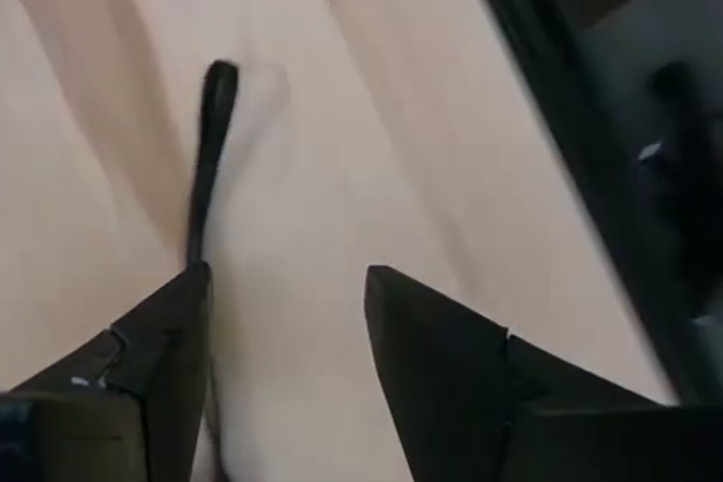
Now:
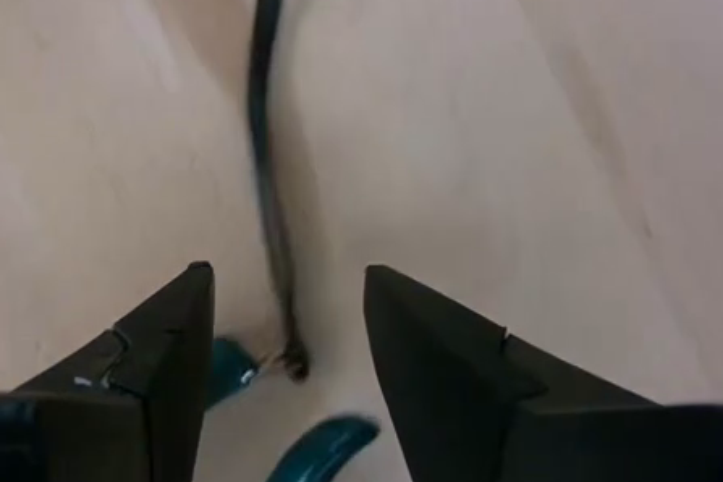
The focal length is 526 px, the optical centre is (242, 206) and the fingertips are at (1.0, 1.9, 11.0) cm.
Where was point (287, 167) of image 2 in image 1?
[218, 305]
